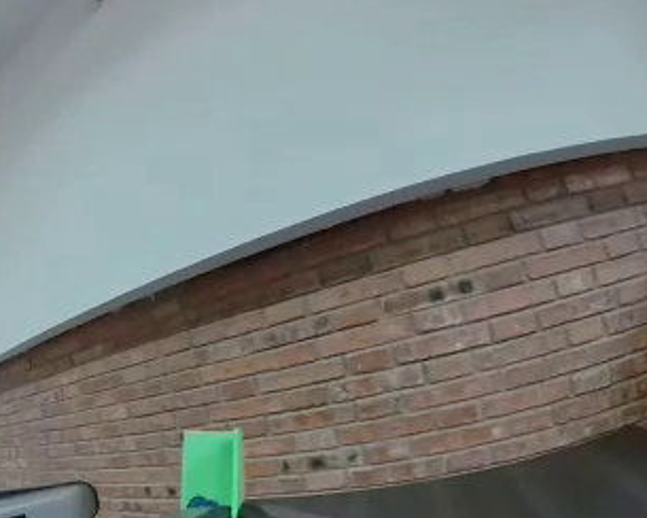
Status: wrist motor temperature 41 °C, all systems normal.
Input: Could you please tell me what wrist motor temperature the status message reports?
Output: The wrist motor temperature is reported as 41 °C.
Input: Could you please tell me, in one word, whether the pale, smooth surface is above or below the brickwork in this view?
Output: Above
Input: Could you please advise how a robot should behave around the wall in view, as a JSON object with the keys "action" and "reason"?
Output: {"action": "keep clear and move slowly nearby", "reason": "the wall is hard and fixed, so a collision could damage the gripper"}
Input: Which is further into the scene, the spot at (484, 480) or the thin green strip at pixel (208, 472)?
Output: the spot at (484, 480)
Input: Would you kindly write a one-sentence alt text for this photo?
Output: A tilted wide-angle view of a brick wall with a pale surface across the top and a bright green piece at the bottom edge.
